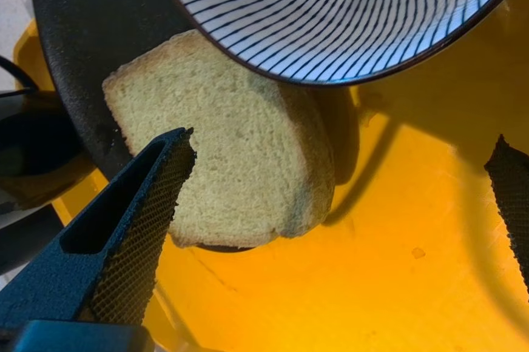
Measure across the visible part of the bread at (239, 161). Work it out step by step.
Actual span ≈ 9.8 cm
Opposite edges: (178, 34), (277, 237)
Span in the image = √((277 - 178)² + (237 - 34)²) = 226 px
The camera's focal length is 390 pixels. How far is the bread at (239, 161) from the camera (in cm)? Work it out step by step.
Distance from the camera = focal length · actual span / span in the image = 390 · 9.8 / 226 = 16.9 cm
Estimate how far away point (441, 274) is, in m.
0.168
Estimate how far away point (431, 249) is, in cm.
16.6
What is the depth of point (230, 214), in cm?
18.4
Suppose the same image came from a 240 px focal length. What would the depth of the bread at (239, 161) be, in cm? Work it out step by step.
Distance from the camera = focal length · actual span / span in the image = 240 · 9.8 / 226 = 10.4 cm
